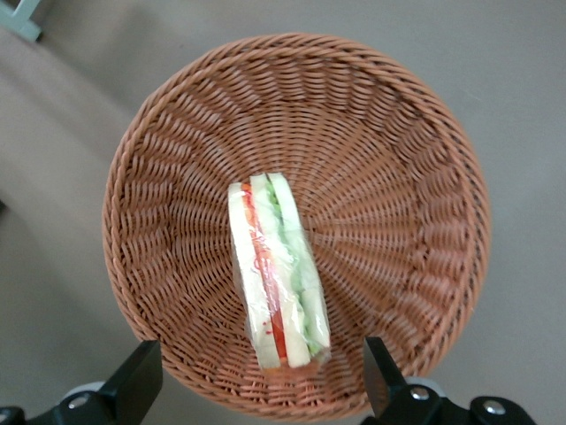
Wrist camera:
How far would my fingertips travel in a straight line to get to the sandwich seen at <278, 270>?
2.4 inches.
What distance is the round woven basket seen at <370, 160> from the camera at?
11.3 inches.
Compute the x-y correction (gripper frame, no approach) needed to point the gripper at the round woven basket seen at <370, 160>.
Right by 3.3 inches, then up by 3.1 inches.
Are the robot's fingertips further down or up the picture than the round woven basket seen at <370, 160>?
Down.
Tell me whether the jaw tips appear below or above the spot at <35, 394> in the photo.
Above.
